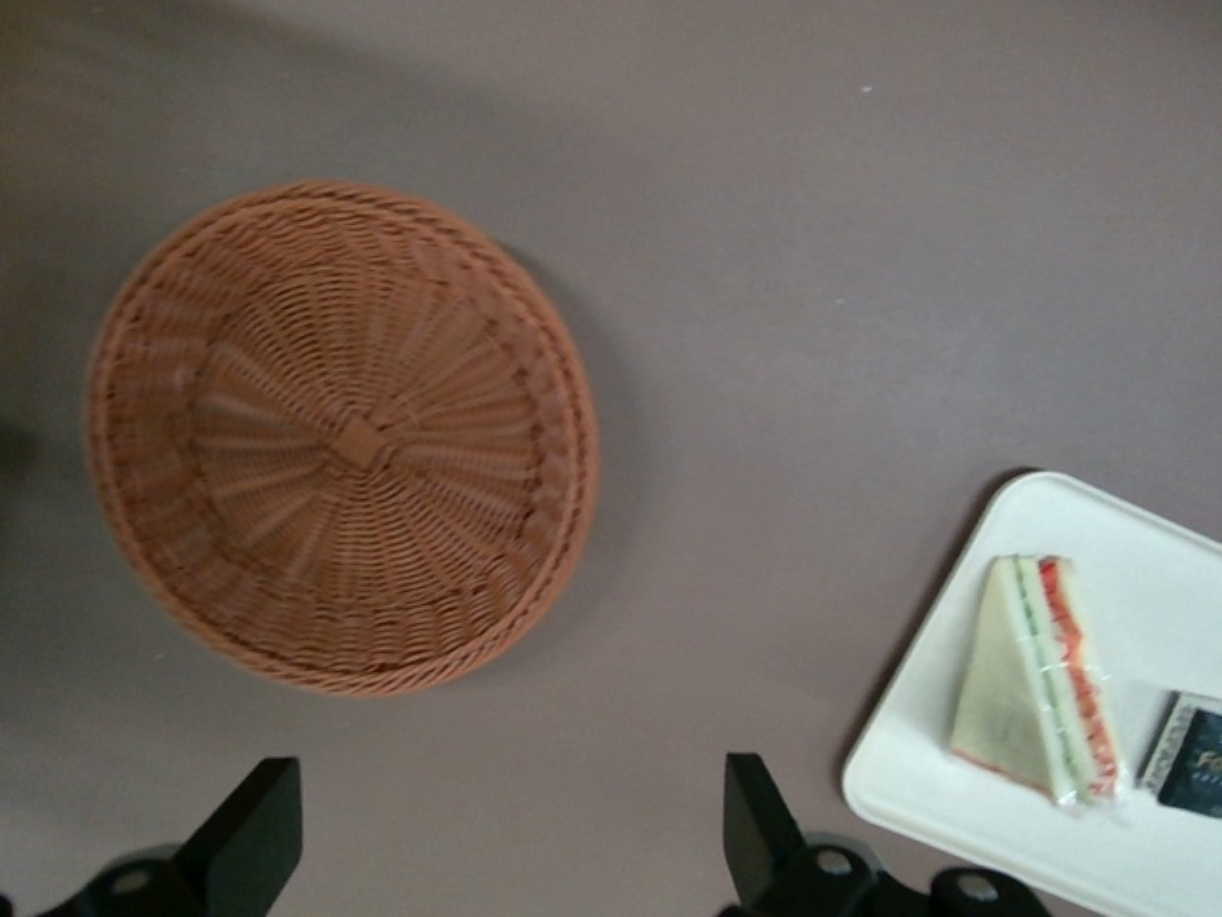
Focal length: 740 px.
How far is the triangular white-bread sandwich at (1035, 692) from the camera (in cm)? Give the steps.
True size ≈ 13.8 cm
Edges: (1035, 558), (1035, 788)
Size in pixels = 788 - 558 = 230 px
Distance from the camera = focal length · true size / size in pixels = 740 · 13.8 / 230 = 44.4 cm
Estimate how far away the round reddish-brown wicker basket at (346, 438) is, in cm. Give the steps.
True size ≈ 28.9 cm
Edges: (261, 192), (425, 685)
Size in pixels = √((425 - 261)² + (685 - 192)²) = 520 px
Distance from the camera = focal length · true size / size in pixels = 740 · 28.9 / 520 = 41.1 cm
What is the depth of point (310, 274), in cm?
43.5
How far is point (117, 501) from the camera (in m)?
0.424
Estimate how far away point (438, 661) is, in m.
0.439
